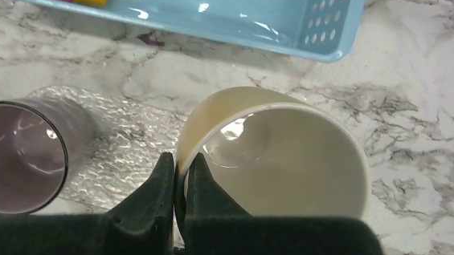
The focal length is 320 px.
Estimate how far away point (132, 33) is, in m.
0.31
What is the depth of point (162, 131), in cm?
32.2
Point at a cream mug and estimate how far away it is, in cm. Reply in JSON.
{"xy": [283, 158], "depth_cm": 19.8}
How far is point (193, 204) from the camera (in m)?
0.08
